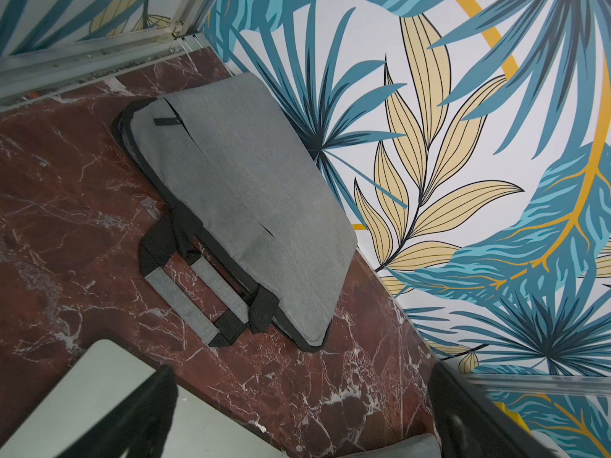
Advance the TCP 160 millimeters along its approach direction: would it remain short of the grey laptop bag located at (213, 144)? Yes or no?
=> Yes.
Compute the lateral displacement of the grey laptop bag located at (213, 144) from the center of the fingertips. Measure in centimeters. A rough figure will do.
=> 13 left
